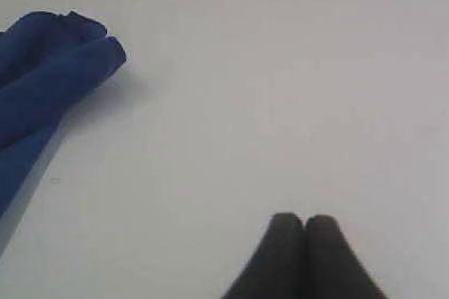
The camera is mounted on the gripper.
The gripper needs to line up with the blue towel at (11, 82); what side-to-side move does that take?
1) 19.8 centimeters to the left
2) 19.8 centimeters to the right
Answer: 1)
how far ahead along the gripper direction is the blue towel at (11, 82)
1) 50.2 centimeters
2) 14.7 centimeters
3) 27.2 centimeters
Answer: 3)
